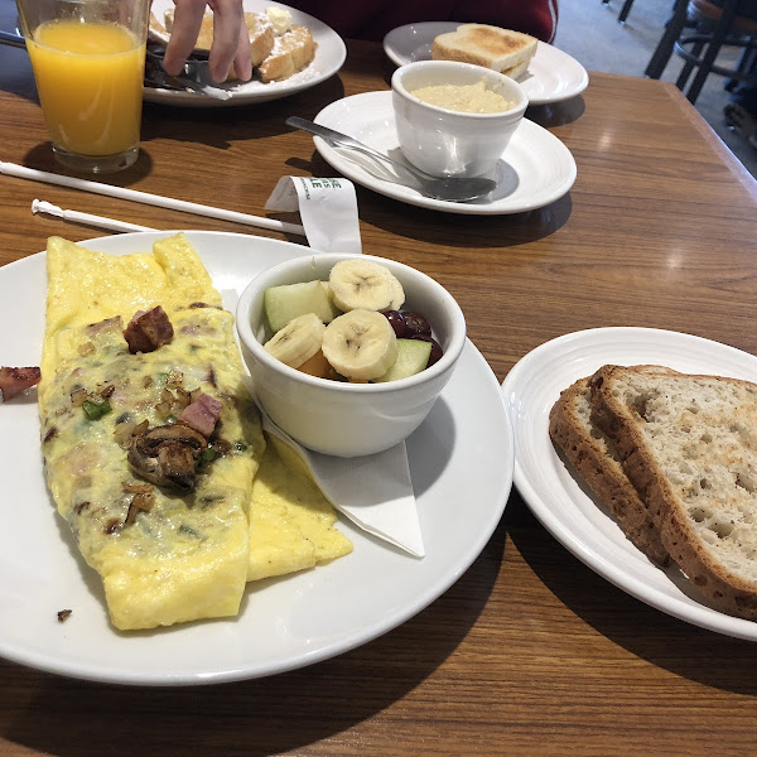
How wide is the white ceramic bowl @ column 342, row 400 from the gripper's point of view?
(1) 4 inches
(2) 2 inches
(1)

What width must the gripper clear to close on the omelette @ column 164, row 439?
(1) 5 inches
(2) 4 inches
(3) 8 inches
(2)

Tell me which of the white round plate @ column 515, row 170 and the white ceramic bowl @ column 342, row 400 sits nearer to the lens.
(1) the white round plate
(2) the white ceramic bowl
(2)

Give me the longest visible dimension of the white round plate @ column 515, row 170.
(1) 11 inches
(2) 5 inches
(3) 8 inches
(3)

